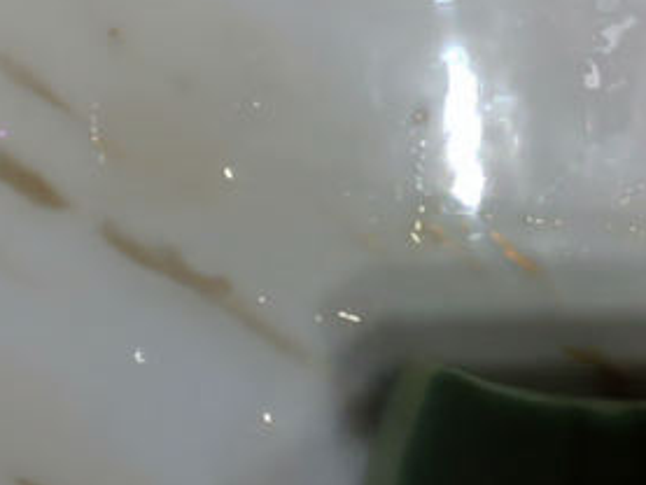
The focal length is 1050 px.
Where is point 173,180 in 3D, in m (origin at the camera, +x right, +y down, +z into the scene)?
(-0.033, -0.014, 0.238)

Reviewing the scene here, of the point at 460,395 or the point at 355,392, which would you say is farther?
the point at 355,392

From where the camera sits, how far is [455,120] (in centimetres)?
23.2

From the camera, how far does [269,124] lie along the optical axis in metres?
0.236

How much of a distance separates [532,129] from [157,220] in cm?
8.5

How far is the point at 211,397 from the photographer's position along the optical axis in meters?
0.237

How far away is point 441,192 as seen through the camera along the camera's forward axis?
0.760 feet

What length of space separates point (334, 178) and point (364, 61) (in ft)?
0.087

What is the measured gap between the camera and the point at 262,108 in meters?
0.236

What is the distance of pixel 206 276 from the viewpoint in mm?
237

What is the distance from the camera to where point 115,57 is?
24.0 cm

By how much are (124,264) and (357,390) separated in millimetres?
59

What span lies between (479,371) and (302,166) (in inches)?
2.36

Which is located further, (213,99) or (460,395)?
(213,99)

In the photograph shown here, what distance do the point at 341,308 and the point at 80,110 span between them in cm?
7.2

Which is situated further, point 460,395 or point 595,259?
point 595,259

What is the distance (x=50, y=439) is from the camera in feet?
0.792

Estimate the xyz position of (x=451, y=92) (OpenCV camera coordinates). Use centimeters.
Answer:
(2.8, -3.3, 23.2)

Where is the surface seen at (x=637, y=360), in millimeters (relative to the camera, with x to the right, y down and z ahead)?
(69, 26, 227)

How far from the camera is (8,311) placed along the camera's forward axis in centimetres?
24.2

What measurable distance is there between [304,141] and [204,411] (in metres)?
0.064
